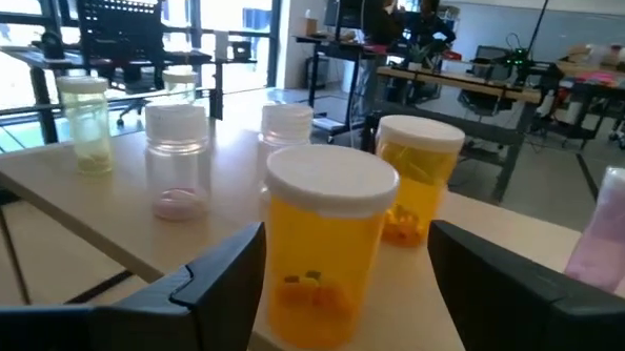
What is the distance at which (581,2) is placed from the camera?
10.660 ft

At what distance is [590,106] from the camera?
4004 mm

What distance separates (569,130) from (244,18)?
13.325 ft

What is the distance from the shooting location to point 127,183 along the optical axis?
0.230 meters

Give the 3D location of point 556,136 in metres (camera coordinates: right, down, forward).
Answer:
(3.050, -0.495, 4.158)

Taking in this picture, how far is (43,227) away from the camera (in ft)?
1.344

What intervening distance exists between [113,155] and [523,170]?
3.999 meters

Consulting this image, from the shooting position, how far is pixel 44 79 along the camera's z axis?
207.3 cm

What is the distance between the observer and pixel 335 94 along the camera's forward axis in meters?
4.742

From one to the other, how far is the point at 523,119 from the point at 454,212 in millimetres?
2790

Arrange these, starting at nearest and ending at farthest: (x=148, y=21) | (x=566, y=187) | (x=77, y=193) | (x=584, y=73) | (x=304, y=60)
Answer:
(x=77, y=193) < (x=148, y=21) < (x=566, y=187) < (x=584, y=73) < (x=304, y=60)

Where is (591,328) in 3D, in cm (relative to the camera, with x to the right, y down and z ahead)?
(4.2, 2.3, 5.0)

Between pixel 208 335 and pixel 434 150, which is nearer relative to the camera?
pixel 208 335

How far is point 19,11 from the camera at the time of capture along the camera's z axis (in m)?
2.760

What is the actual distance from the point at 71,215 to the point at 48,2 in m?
3.652

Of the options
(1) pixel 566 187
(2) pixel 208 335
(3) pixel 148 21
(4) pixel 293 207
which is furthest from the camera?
(1) pixel 566 187

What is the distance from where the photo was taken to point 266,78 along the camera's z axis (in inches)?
189.60

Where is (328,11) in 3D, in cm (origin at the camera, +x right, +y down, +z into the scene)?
(16.0, -160.4, 330.0)

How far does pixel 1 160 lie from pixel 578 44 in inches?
176.19

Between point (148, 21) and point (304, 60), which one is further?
point (304, 60)

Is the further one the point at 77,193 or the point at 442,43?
the point at 442,43

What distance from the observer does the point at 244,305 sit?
3.27 inches

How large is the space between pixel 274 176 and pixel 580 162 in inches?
188.38
